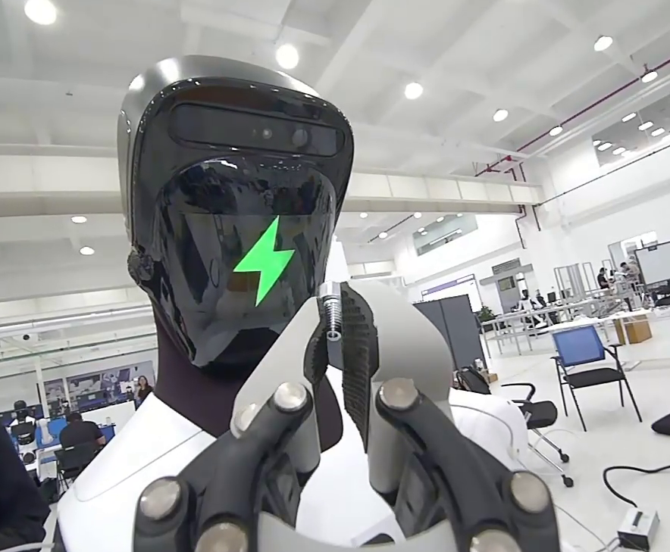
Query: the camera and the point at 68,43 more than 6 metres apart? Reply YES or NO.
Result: NO.
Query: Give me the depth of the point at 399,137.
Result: 5.91 metres.
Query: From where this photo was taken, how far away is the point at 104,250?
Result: 6.12 metres.
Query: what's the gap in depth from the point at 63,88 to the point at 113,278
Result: 2.08 metres.
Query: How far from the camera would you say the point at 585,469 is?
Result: 2.25 metres.
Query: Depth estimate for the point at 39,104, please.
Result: 4.18 metres.
